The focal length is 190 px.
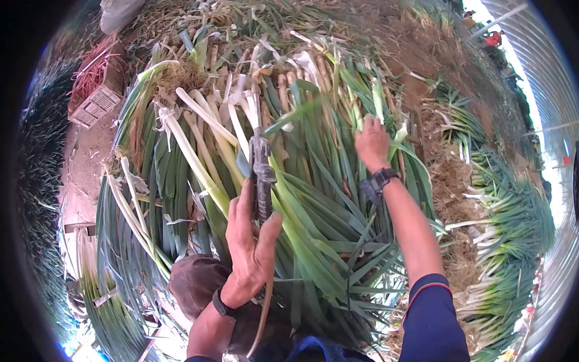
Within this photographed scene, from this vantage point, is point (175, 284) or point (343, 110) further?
point (343, 110)

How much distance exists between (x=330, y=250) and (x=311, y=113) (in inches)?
15.93

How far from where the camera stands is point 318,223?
18.36 inches

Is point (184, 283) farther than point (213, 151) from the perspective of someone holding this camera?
No

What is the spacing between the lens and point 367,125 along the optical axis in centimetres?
43.4

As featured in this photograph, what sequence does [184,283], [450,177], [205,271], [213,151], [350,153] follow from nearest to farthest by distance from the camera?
[184,283]
[205,271]
[213,151]
[350,153]
[450,177]

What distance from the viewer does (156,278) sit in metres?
0.423

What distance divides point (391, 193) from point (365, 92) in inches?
16.28

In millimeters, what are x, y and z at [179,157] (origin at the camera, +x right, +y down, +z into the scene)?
(-299, -64, 449)

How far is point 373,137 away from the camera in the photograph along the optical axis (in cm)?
41.4

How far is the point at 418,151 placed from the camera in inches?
28.97

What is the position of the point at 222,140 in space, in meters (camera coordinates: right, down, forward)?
(-0.175, -0.104, 0.460)

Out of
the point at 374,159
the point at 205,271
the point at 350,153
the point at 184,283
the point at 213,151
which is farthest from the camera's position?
the point at 350,153

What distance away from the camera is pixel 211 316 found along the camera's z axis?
0.796 ft

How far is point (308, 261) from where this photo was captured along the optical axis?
0.368m

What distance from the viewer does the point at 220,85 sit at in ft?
1.701

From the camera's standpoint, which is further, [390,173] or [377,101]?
[377,101]

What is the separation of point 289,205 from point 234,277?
20.9 cm

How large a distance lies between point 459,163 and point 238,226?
1317 millimetres

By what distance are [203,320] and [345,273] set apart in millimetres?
316

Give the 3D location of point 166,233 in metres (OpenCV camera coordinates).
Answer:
(-0.332, 0.139, 0.415)

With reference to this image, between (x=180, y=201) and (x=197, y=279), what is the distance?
0.723 feet

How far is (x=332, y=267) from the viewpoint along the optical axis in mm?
373
